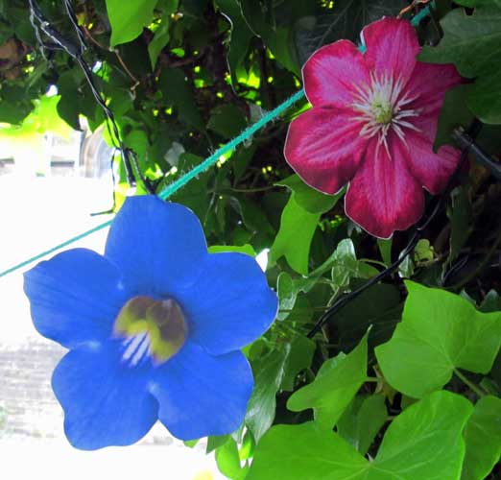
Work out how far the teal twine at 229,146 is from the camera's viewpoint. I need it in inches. Around 19.9 inches
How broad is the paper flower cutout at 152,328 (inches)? Around 4.5 inches
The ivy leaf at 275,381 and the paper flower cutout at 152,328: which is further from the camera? The ivy leaf
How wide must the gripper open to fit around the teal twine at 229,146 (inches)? Around 0.1 inches
